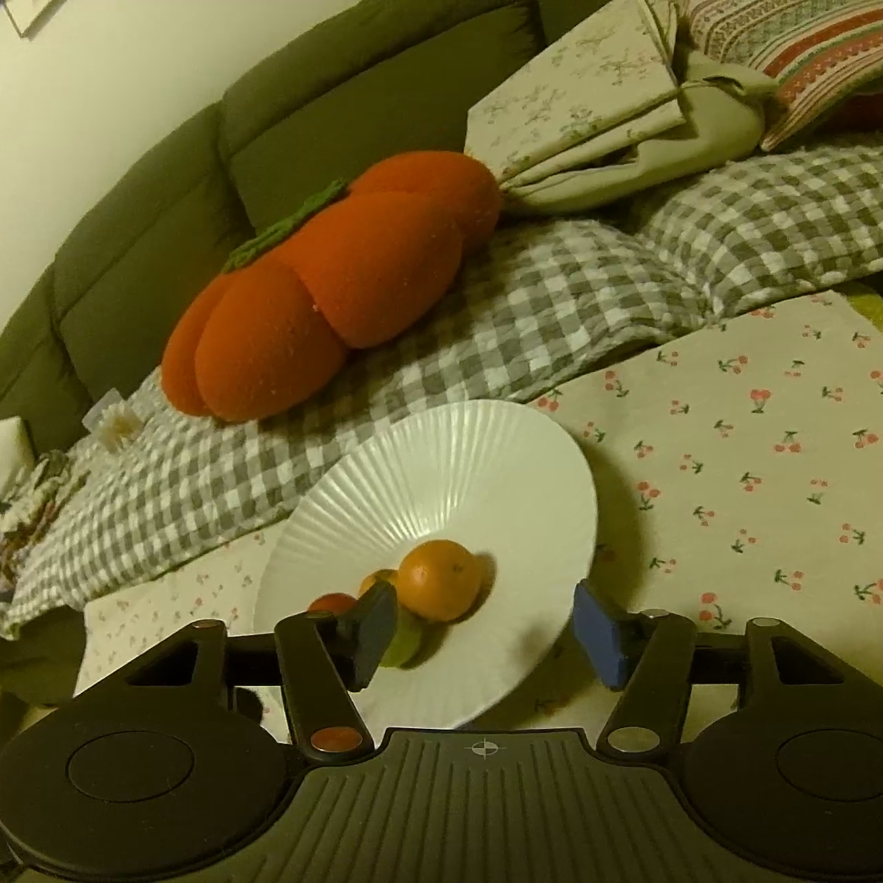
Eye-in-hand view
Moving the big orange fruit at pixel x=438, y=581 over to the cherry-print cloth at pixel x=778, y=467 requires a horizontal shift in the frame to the right.
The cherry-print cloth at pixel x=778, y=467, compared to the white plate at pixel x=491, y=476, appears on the right side in the image.
